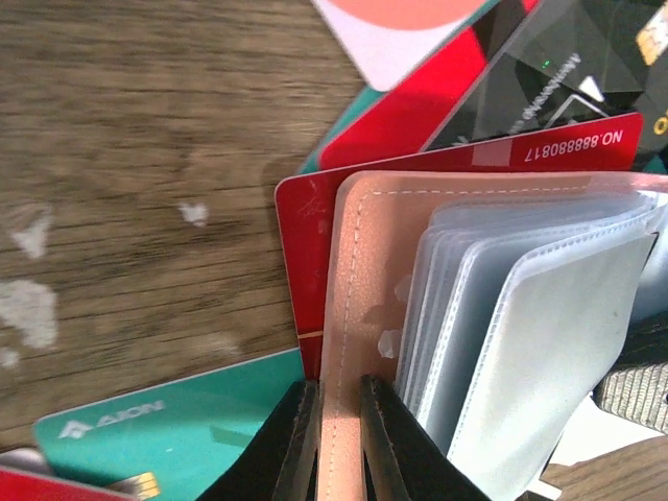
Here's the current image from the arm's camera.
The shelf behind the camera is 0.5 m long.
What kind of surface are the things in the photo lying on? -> A worn brown wooden surface
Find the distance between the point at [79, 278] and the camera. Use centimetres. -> 6.7cm
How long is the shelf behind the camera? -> The shelf is 0.5 m long.
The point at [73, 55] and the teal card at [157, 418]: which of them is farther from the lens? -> the teal card at [157, 418]
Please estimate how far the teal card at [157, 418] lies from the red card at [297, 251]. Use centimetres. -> 4.6cm
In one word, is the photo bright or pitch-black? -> Bright
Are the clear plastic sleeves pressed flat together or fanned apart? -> The clear plastic sleeves are fanned apart.
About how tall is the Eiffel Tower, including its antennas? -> The Eiffel Tower is about 330 metres tall.
